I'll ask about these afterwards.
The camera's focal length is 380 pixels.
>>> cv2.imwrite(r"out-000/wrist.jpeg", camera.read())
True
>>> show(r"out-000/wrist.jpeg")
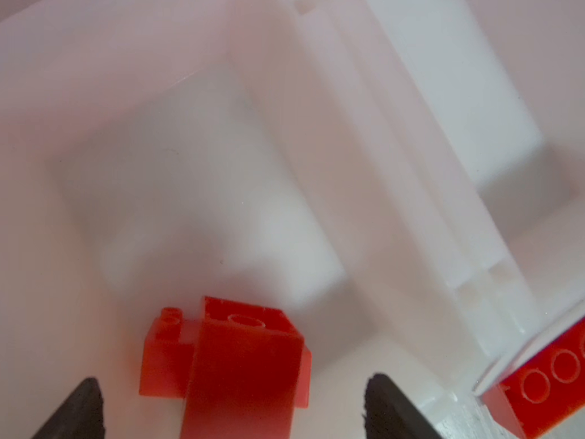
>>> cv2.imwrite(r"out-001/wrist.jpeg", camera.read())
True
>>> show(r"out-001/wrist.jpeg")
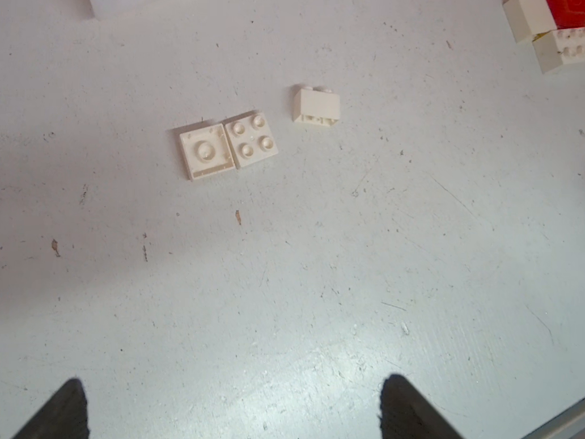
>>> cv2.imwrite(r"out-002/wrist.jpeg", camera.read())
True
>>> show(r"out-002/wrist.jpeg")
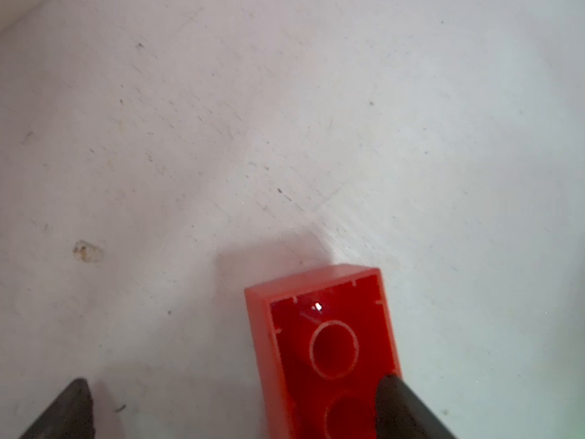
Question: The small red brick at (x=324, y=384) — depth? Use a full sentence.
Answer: The camera sees the small red brick at (x=324, y=384) at a depth of 9.8 cm.

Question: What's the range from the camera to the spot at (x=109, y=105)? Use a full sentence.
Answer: The scene depth at the spot at (x=109, y=105) is 9.9 cm.

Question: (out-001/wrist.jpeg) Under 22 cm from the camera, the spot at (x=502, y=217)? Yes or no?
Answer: no

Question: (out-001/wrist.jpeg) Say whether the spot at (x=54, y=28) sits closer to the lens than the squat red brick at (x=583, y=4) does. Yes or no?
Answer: yes

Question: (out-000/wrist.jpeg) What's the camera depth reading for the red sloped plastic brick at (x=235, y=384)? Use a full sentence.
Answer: By my estimate, the red sloped plastic brick at (x=235, y=384) is 11.9 cm from the camera.

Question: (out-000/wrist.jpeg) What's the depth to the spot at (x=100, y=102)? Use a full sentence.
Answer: The range from the camera to the spot at (x=100, y=102) is 13.4 cm.

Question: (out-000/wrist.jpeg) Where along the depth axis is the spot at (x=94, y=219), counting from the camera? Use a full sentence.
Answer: The camera's distance to the spot at (x=94, y=219) comes out to 16.1 cm.

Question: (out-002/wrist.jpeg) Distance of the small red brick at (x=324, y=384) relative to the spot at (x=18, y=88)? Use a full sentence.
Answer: The distance separating the spot at (x=18, y=88) and the small red brick at (x=324, y=384) is roughly 10.7 cm.

